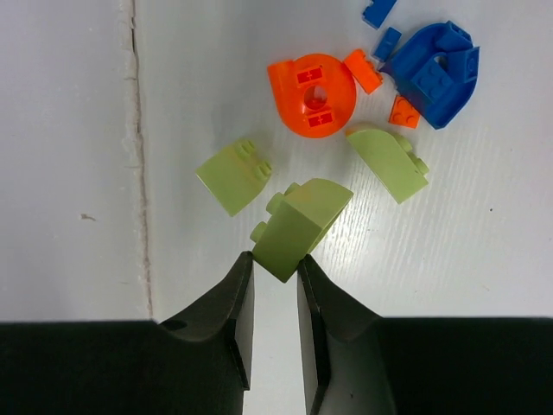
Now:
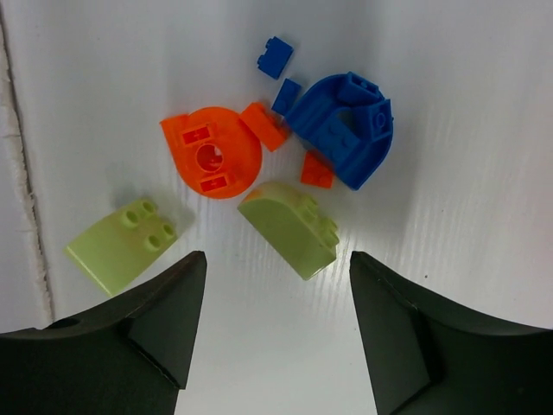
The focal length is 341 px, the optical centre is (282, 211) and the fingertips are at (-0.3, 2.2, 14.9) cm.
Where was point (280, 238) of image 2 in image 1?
[381, 165]
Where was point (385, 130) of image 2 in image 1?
[473, 74]
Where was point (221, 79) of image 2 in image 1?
[327, 28]
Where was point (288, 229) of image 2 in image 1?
[389, 156]
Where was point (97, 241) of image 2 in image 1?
[219, 167]
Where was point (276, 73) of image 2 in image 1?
[379, 22]
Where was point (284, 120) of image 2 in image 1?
[384, 65]
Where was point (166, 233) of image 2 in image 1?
[267, 167]
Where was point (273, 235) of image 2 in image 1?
[375, 162]
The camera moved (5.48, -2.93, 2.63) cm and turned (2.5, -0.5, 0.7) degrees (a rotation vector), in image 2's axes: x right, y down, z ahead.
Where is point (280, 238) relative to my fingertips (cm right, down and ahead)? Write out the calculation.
In image 1: (381, 165)
Lens distortion: small
Corrected for the turn = (381, 165) rotated by (-2.5, 0.5, -0.7) degrees = (383, 179)
Disparity in x = 383 - 280 = 103 px
Pixels from centre = 383 - 282 = 101 px
Depth = (focal length · move right - pixels from centre · move ahead) / disparity = (341 · 5.48 - 101 · 2.63) / 103 = (1868.68 - 265.63) / 103 = 1603.05 / 103 = 15.6 cm
Right of the camera = (x - centre x) · depth / focal length = (280 - 282) · 15.6 / 341 = -0.1 cm
Down from the camera = (y - centre y) · depth / focal length = (238 - 211) · 15.6 / 341 = 1.2 cm
From the fingertips = (right, down, depth) - fingertips = (-0.1, 1.2, 15.6) - (-0.3, 2.2, 14.9) = (0.2, -1.0, 0.7) cm
Between the fingers? maybe
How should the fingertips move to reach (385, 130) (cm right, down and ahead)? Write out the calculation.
In image 1: (473, 74)
Lens distortion: small
Corrected for the turn = (473, 74) rotated by (-2.5, 0.5, -0.7) degrees = (472, 88)
Disparity in x = 472 - 385 = 87 px
Pixels from centre = 472 - 282 = 190 px
Depth = (focal length · move right - pixels from centre · move ahead) / disparity = (341 · 5.48 - 190 · 2.63) / 87 = (1868.68 - 499.7) / 87 = 1368.98 / 87 = 15.7 cm
Right of the camera = (x - centre x) · depth / focal length = (385 - 282) · 15.7 / 341 = 4.7 cm
Down from the camera = (y - centre y) · depth / focal length = (130 - 211) · 15.7 / 341 = -3.7 cm
From the fingertips = (right, down, depth) - fingertips = (4.7, -3.7, 15.7) - (-0.3, 2.2, 14.9) = (5.0, -5.9, 0.8) cm
Between the fingers? no
